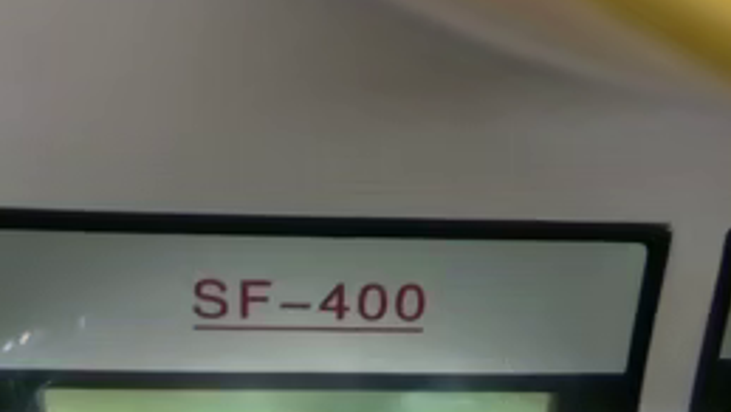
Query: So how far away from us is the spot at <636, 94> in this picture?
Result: 3.2 inches.
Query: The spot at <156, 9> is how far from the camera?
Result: 3.1 inches.
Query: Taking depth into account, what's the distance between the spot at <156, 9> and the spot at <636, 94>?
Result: 1.7 inches.
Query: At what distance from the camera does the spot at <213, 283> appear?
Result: 3.5 inches.
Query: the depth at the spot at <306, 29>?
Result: 3.1 inches.
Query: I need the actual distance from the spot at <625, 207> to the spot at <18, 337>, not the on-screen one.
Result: 2.3 inches.
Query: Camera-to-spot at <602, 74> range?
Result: 3.2 inches.
